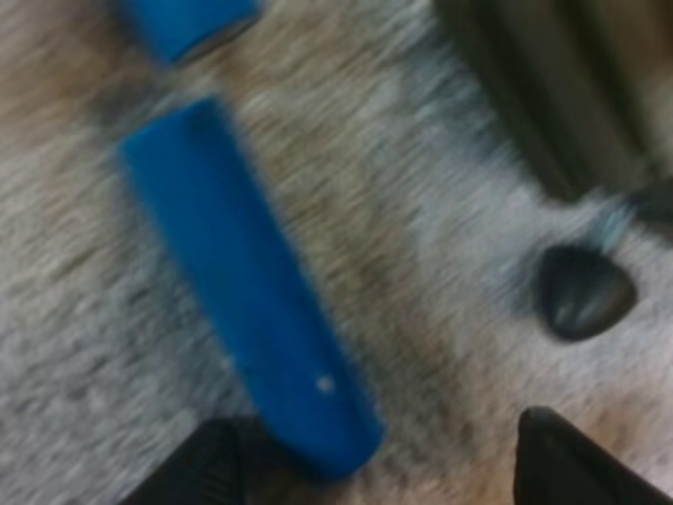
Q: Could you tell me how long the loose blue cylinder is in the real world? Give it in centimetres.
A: The real-world length of the loose blue cylinder comes to approximately 6.5 centimeters.
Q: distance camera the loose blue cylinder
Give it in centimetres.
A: Along the camera's viewing axis, the loose blue cylinder is 10.1 centimeters out.
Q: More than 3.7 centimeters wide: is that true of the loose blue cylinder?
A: nope
